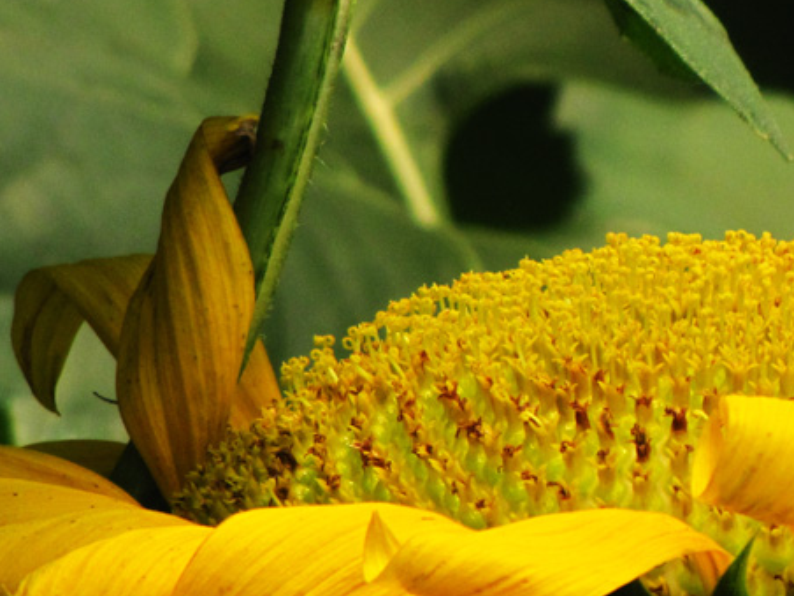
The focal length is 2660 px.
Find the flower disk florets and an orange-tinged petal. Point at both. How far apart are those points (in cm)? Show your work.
Flower disk florets: at (663, 368), depth ≈ 34.8 cm
Orange-tinged petal: at (188, 320), depth ≈ 35.4 cm
Gap across the image ≈ 6.4 cm
Depth gap = 35.4 − 34.8 = 0.6 cm
Total distance = √(gap across the image² + depth gap²) = √(6.4² + 0.6²) = 6.4 cm
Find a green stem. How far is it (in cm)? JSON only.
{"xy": [294, 108], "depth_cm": 35.7}
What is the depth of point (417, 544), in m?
0.30
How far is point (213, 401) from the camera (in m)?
0.36
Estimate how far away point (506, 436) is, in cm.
34.4
